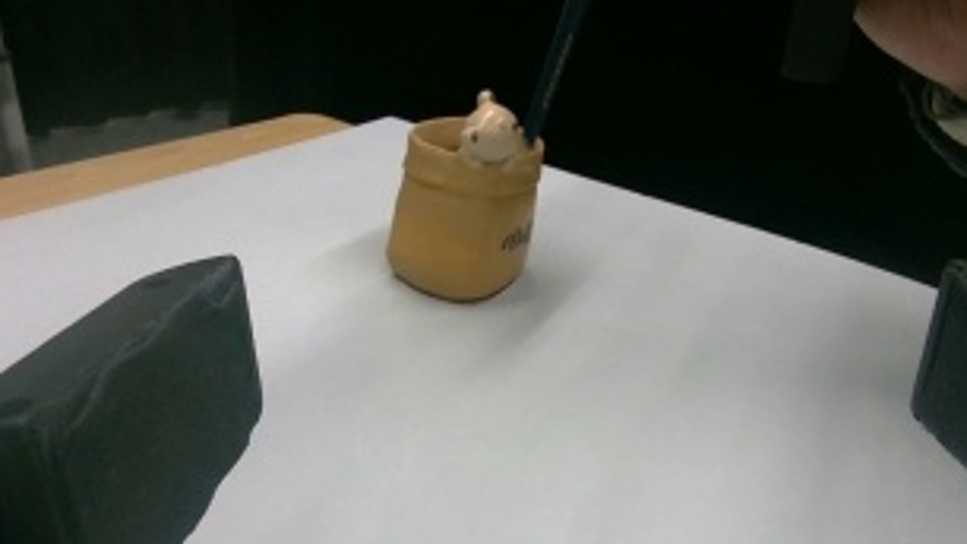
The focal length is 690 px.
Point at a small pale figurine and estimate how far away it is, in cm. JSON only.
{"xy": [494, 134], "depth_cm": 31.8}
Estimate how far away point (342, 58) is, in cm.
120.8
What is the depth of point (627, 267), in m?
0.445
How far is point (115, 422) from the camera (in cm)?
6.2
